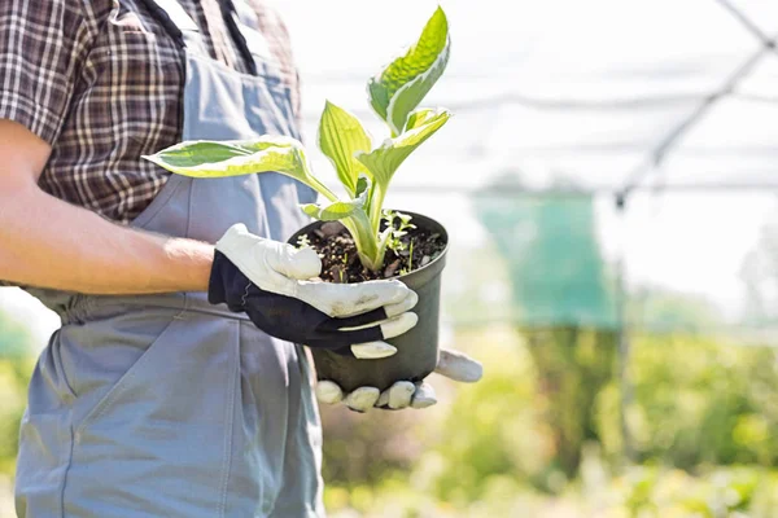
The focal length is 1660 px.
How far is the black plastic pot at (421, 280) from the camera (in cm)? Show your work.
Endpoints: (400, 211), (400, 380)
Actual size ≈ 17.4 cm
Size in pixels = 380 - 211 = 169 px
Distance from the camera = focal length · actual size / size in pixels = 1660 · 17.4 / 169 = 170.9 cm
